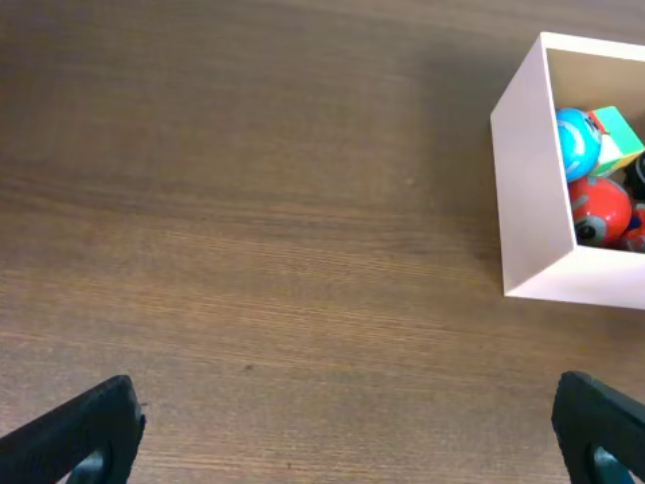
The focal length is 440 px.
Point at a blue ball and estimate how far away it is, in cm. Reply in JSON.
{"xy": [575, 125], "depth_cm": 33.1}
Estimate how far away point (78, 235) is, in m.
0.341
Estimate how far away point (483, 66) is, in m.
0.460
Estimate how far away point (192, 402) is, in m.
0.302
